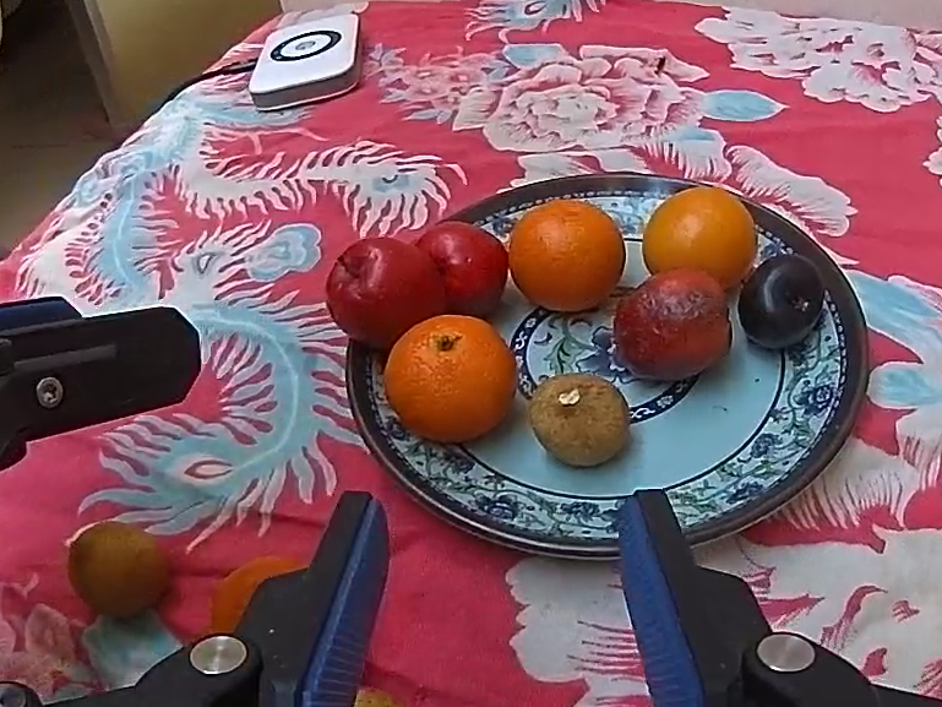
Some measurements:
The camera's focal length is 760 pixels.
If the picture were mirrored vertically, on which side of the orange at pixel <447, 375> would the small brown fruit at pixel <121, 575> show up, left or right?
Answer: left
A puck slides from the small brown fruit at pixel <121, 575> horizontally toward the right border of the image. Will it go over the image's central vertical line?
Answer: yes
